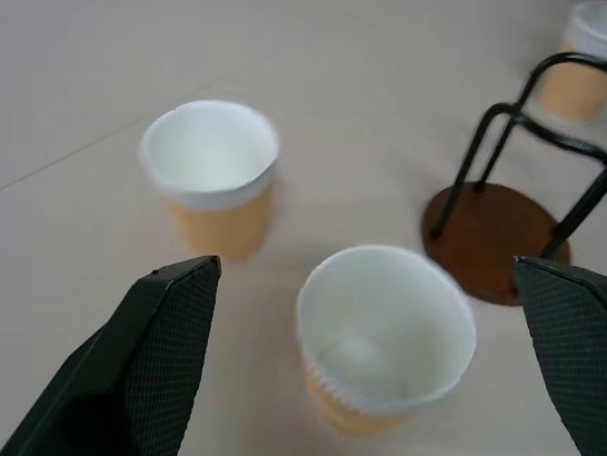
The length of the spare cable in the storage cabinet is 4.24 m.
Looking at this photo, is the spot at pixel (42, 164) farther from the camera than the spot at pixel (358, 335)? Format: JSON
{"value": true}
Camera-to-holder @ (506, 228) range? Measure in centimeters. Format: JSON
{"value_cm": 30.0}
In this picture, how far from the camera is the spot at pixel (526, 280)? Measure in centimeters. Format: JSON
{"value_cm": 9.7}
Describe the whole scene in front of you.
Several cups, white on top and orange-tan below, stand on a pale, plain surface, with one partly cut off at the upper right. Near the right side is a stand with a round brown wooden base and bent black wire. Two dark, textured gripper fingers reach in from the lower left and right edges.
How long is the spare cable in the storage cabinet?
4.24 m
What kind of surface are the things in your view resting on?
A pale, plain flat surface
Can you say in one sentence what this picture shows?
It shows a gripper's dark fingers near some two-tone cups and a black wire stand with a wooden base on a light surface.
So is the spot at pixel (186, 399) further from the camera than 17 centimetres, would you say? Format: JSON
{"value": false}
